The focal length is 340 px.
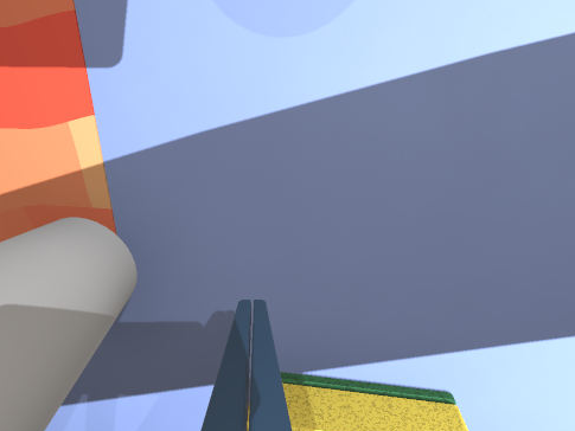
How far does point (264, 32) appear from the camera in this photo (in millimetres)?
120

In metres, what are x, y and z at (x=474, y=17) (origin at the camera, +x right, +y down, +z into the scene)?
(0.059, -0.063, 0.116)

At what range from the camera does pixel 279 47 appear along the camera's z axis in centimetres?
12.2

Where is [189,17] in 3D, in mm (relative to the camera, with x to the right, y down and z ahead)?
(-35, -70, 120)

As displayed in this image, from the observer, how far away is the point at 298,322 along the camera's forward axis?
0.16 metres

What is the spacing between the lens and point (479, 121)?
0.13 m

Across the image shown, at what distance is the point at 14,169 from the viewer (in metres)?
0.14

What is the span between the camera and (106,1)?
0.12 meters

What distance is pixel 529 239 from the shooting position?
0.14 m

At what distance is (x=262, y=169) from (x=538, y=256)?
116 millimetres

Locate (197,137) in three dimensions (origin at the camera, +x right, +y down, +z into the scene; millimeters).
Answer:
(-36, -31, 135)

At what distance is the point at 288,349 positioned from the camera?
6.70 inches

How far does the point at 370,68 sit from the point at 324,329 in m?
0.12

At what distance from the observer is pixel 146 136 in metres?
0.14
